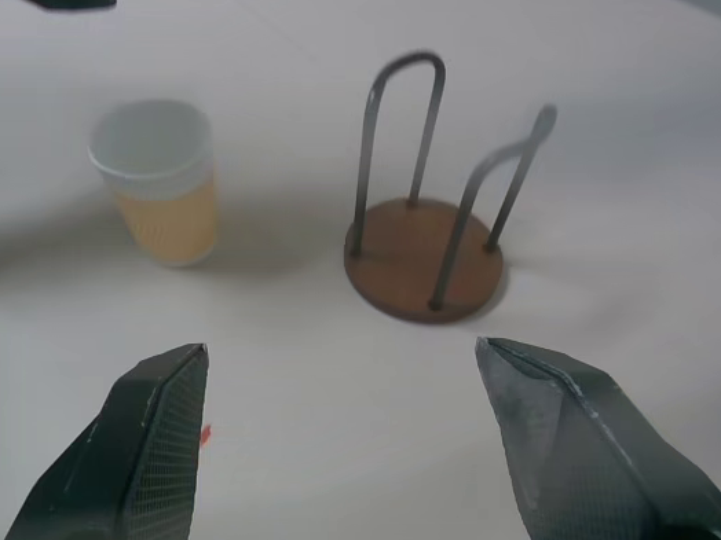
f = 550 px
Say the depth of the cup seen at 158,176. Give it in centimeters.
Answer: about 29.7 centimeters
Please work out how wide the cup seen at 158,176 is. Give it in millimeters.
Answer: about 59 millimeters
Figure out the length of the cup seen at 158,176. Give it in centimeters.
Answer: about 9.6 centimeters
